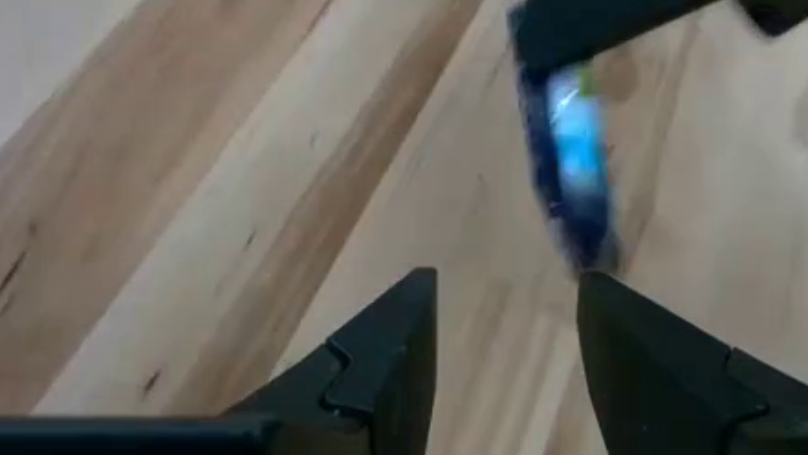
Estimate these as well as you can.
To face the sachet near (568, 177) head-on, the hand should translate 1.3 centimetres to the right and 1.5 centimetres up.
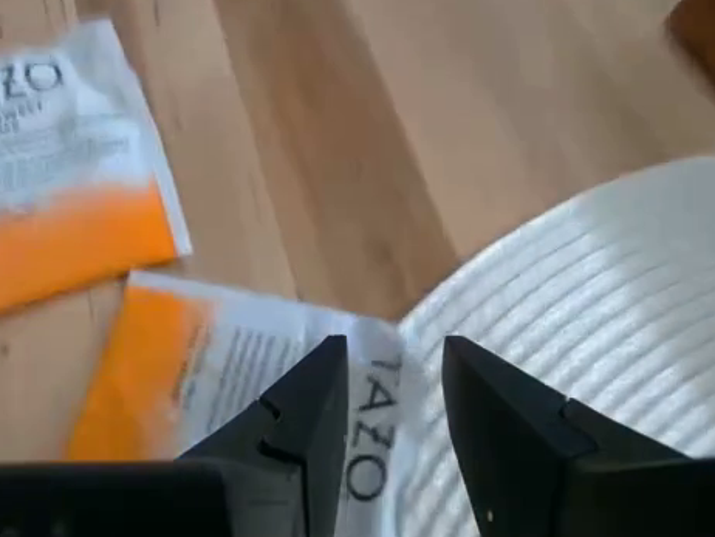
To face the white-and-orange sachet near (209, 383) head-on, the hand should translate 4.5 centimetres to the left and 1.2 centimetres down.
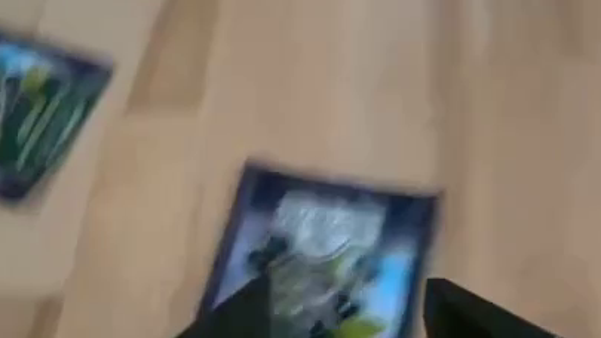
To face the sachet near (325, 310) head-on, the hand should translate 0.6 centimetres to the left and 2.0 centimetres down.
